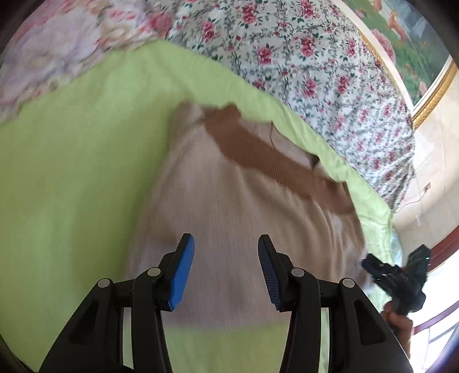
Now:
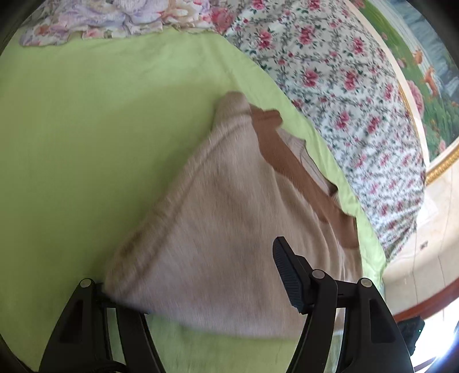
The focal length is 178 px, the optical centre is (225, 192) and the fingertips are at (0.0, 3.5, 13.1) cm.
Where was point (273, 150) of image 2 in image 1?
[237, 147]
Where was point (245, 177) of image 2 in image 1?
[204, 191]
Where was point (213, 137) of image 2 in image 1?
[166, 164]
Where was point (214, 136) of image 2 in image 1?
[167, 163]
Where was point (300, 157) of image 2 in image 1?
[270, 141]
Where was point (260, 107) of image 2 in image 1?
[217, 104]
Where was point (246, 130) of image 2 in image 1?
[200, 141]
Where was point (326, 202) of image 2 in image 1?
[308, 177]
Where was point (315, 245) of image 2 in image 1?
[297, 229]
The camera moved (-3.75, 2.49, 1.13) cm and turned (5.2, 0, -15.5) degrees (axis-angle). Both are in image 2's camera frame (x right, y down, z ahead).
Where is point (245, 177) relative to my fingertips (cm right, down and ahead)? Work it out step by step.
Match in image 1: (204, 191)
Lens distortion: small
Corrected for the turn = (204, 191) rotated by (-5.2, 0, 15.5) degrees = (203, 201)
Parallax in x = 203 - 245 = -42 px
Pixels from centre = 203 - 225 = -22 px
Depth = (focal length * move right - pixels from centre * move ahead) / parallax = (178 * (-3.75) - (-22) * 1.13) / (-42) = (-667.5 - (-24.86)) / (-42) = -642.64 / (-42) = 15.3 cm
Right of the camera = (x - centre x) * depth / focal length = (245 - 225) * 15.3 / 178 = 1.7 cm
Down from the camera = (y - centre y) * depth / focal length = (177 - 192) * 15.3 / 178 = -1.3 cm
From the fingertips = (right, down, depth) - fingertips = (1.7, -1.3, 15.3) - (0.0, 3.5, 13.1) = (1.7, -4.8, 2.2) cm
If I closed now, would that point be between the fingertips? no
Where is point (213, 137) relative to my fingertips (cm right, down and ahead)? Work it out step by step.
Match in image 1: (166, 164)
Lens distortion: small
Corrected for the turn = (166, 164) rotated by (-5.2, 0, 15.5) degrees = (174, 166)
Parallax in x = 174 - 213 = -39 px
Pixels from centre = 174 - 225 = -51 px
Depth = (focal length * move right - pixels from centre * move ahead) / parallax = (178 * (-3.75) - (-51) * 1.13) / (-39) = (-667.5 - (-57.63)) / (-39) = -609.87 / (-39) = 15.6 cm
Right of the camera ~ -1.2 cm
Down from the camera ~ -5.0 cm
From the fingertips = (right, down, depth) - fingertips = (-1.2, -5.0, 15.6) - (0.0, 3.5, 13.1) = (-1.2, -8.5, 2.5) cm
If I closed now, would that point be between the fingertips? no
